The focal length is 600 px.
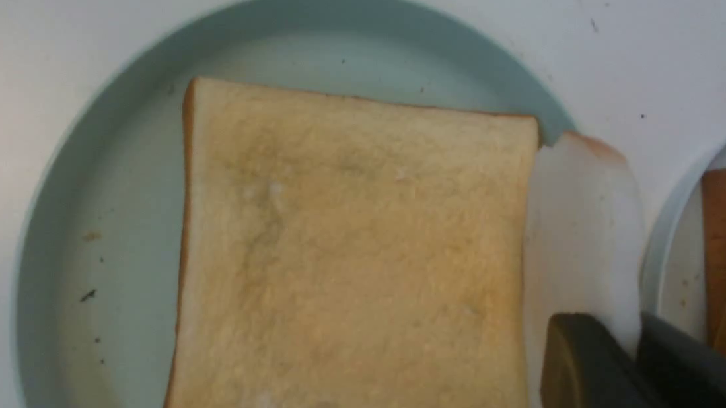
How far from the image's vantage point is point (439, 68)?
21.4 centimetres

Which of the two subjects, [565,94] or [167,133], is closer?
[167,133]

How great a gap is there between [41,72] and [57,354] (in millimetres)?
86

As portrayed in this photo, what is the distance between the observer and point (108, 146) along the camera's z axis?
17.0 centimetres

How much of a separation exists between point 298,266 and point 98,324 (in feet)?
0.192

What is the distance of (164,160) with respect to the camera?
18.0cm

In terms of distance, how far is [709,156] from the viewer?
24.0cm

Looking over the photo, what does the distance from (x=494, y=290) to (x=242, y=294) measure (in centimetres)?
7.3

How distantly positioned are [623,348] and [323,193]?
9.7cm

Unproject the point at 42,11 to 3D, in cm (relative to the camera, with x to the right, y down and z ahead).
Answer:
(-10.0, -6.0, 18.9)

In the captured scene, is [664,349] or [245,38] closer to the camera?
[664,349]

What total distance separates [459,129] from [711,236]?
0.121 metres

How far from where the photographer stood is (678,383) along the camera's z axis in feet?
0.284

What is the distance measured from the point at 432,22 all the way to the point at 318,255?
88mm

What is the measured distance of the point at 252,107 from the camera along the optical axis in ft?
0.566

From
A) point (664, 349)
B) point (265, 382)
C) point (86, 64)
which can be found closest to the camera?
point (664, 349)

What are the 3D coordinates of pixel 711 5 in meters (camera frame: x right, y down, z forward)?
(0.157, -0.089, 0.272)

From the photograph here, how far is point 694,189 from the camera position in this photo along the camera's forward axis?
237 mm

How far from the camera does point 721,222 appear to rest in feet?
0.755

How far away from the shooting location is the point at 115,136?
0.560 ft

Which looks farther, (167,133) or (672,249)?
(672,249)

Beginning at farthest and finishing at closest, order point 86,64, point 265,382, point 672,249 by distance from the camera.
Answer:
point 672,249 → point 86,64 → point 265,382

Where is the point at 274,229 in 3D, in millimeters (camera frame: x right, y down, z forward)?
(-25, 7, 171)
